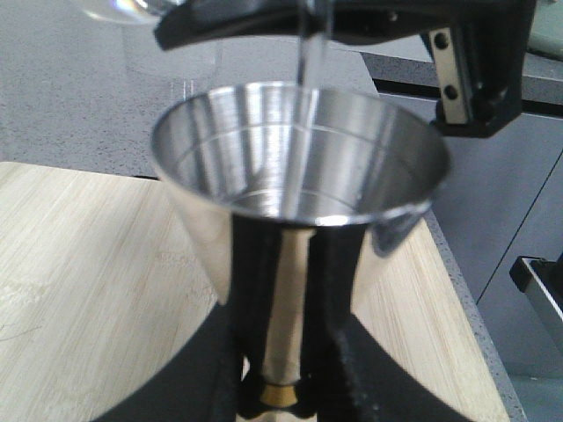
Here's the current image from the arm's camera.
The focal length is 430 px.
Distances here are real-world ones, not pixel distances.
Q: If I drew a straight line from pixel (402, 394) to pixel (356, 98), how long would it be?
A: About 6.6 centimetres
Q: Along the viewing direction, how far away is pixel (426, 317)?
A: About 21.6 centimetres
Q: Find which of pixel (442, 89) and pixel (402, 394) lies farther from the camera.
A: Pixel (442, 89)
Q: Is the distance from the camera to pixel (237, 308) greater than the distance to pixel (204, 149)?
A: Nope
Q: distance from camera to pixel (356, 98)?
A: About 10.5 centimetres
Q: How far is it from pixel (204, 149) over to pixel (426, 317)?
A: About 16.1 centimetres
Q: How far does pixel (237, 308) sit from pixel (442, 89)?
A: About 9.4 centimetres
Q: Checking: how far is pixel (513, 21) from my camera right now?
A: About 11.7 centimetres
